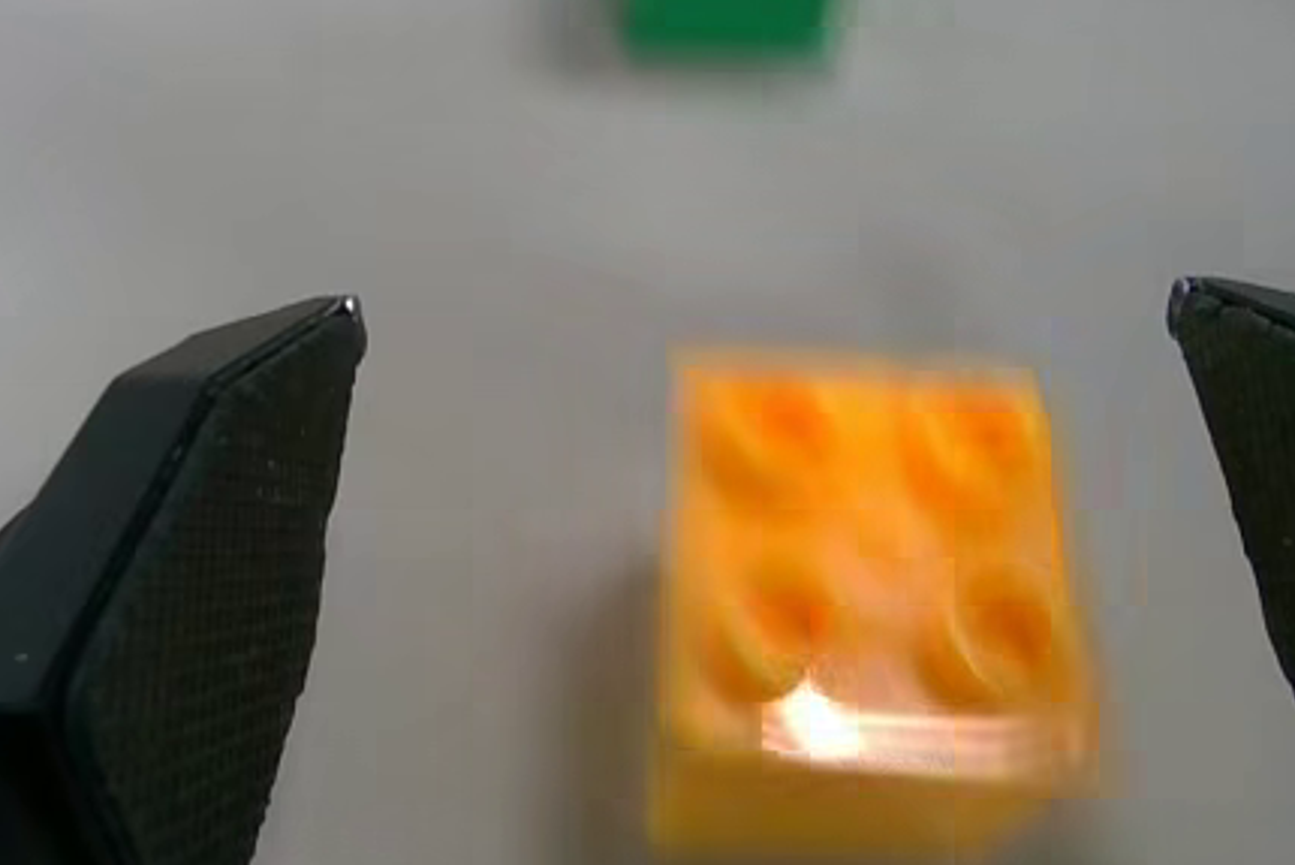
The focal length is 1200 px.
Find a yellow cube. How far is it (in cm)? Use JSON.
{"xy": [877, 676], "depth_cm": 8.5}
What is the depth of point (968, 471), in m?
0.092
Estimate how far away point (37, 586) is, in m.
0.060
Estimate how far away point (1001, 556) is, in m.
0.088
